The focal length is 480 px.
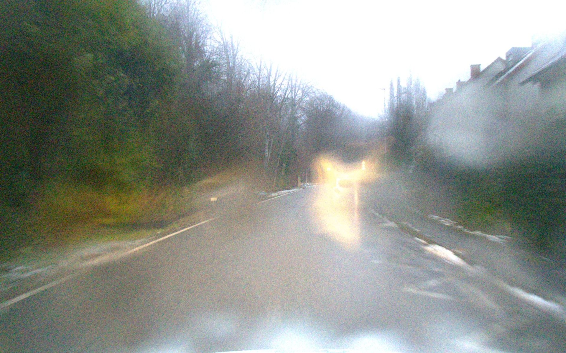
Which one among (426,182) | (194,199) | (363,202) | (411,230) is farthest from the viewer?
(194,199)

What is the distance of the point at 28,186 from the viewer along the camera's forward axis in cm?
1022

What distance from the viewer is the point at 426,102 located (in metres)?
34.7

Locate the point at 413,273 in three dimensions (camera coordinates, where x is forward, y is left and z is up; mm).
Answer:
(7653, -2021, -1531)

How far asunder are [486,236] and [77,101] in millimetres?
9650

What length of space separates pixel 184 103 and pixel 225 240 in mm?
10342

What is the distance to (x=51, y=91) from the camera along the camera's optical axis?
9.61m

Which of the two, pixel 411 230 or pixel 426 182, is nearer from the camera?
pixel 411 230

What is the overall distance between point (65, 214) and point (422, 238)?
8580 millimetres

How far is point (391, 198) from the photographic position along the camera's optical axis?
26750 millimetres

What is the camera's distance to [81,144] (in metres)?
11.0

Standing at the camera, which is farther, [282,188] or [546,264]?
[282,188]

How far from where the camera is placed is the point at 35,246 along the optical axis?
30.3 ft

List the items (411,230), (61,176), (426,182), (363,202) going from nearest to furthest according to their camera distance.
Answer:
(61,176), (411,230), (426,182), (363,202)

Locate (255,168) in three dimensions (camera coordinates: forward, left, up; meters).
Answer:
(43.16, 2.94, 0.49)

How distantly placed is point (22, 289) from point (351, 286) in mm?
4443

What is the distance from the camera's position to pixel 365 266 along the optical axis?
819cm

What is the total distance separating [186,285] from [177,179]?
587 inches

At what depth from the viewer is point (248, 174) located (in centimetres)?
4361

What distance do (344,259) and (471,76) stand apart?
35.2 m

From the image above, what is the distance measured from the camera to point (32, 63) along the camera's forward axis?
32.3ft

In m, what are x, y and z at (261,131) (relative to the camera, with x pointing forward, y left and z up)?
(34.01, 1.84, 2.88)
